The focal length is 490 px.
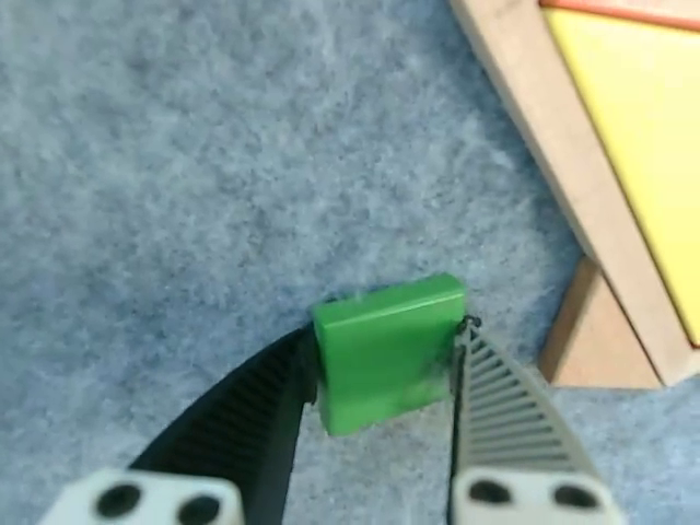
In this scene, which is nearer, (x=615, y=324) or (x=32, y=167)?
(x=32, y=167)

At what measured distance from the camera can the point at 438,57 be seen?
8.9cm

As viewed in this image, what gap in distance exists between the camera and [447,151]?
0.323 feet

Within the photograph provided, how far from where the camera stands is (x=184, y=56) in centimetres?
8.3

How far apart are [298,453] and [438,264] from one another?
7.0 cm

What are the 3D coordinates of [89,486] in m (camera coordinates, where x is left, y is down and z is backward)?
(0.039, 0.033, -0.073)

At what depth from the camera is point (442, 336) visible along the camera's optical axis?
11.7 cm

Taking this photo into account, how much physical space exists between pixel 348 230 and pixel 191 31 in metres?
0.047

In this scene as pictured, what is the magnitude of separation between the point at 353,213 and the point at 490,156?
30 mm

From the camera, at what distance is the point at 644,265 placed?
0.352ft

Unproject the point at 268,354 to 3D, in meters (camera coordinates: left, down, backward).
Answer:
(0.018, 0.020, -0.108)

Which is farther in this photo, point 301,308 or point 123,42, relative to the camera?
point 301,308

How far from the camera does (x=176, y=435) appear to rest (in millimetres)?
88

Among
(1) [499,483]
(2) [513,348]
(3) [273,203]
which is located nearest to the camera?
(1) [499,483]

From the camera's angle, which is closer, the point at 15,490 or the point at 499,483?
the point at 499,483

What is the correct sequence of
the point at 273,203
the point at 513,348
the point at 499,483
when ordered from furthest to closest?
1. the point at 513,348
2. the point at 273,203
3. the point at 499,483

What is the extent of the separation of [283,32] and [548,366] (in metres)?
0.103

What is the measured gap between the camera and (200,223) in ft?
0.329

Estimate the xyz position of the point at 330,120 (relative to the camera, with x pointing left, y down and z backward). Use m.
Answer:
(0.004, -0.027, -0.092)

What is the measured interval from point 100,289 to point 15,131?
3.5cm

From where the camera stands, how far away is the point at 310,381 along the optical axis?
11.5cm

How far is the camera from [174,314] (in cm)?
11.1

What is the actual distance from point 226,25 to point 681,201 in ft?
0.302
